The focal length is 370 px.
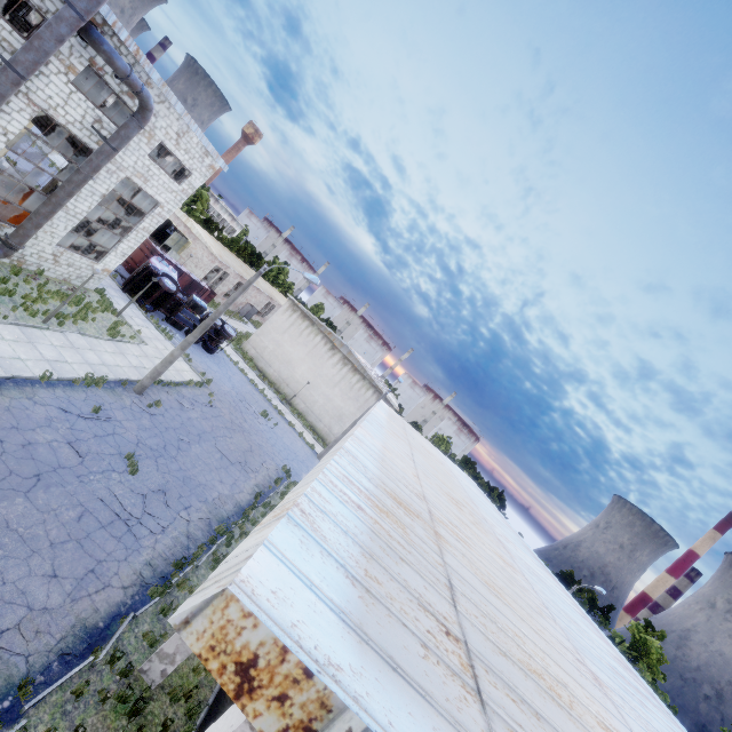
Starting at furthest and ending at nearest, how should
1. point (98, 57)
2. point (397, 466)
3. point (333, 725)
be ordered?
1. point (98, 57)
2. point (397, 466)
3. point (333, 725)

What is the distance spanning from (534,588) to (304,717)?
21.9 ft

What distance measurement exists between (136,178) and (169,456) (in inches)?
573

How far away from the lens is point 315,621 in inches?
67.7

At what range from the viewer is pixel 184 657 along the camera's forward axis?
29.3ft

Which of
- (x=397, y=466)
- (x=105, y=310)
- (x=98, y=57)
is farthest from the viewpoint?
(x=105, y=310)

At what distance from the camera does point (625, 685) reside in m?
5.36

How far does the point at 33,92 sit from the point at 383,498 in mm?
19586

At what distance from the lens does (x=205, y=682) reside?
33.1ft

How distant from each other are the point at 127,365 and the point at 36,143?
35.4 m

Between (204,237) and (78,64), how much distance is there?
2978 centimetres

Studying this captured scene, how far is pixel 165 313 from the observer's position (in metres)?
28.3

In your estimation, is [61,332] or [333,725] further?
[61,332]

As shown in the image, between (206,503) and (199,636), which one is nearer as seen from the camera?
(199,636)

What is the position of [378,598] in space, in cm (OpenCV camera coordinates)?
(8, 147, 231)

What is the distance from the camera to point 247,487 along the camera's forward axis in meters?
19.6

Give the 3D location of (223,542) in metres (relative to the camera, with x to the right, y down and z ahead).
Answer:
(-5.79, 7.19, 14.88)

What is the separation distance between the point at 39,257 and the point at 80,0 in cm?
1189

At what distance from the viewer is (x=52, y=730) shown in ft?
23.2

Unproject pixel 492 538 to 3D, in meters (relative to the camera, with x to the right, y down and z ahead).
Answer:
(2.76, 3.76, 8.00)

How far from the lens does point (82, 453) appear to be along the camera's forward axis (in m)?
12.6

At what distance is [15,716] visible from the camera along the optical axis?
6.84 metres

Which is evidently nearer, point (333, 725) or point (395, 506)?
point (333, 725)
